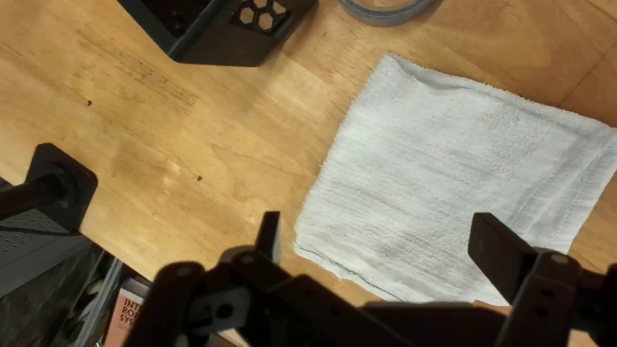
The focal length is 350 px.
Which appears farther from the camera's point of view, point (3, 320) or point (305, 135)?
point (3, 320)

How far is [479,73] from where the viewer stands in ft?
0.933

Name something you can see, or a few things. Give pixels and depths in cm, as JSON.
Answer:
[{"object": "grey duct-tape roll", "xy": [385, 19], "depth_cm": 25.5}, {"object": "salmon-coloured cover", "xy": [119, 320], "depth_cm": 91.1}, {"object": "folded white towel", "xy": [448, 169], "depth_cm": 30.6}, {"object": "black perforated crate", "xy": [219, 38], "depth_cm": 20.8}]

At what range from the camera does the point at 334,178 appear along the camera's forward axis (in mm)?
321

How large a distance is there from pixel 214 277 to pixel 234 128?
24.3 centimetres

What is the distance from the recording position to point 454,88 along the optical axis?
283 millimetres

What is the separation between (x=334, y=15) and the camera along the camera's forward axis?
29.5 centimetres

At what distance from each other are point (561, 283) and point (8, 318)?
1503 millimetres

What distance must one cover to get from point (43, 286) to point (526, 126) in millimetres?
1465

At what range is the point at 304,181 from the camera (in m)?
0.341

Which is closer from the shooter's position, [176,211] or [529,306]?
[529,306]

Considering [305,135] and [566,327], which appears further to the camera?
[305,135]

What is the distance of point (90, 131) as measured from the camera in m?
0.374

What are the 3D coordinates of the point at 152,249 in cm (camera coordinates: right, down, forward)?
(-17.8, 8.3, 39.9)

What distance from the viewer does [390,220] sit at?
12.86 inches

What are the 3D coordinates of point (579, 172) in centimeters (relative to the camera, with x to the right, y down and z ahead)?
(21.1, -0.2, 27.7)

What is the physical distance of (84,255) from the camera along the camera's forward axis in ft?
4.285

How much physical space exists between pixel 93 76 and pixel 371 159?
0.288m
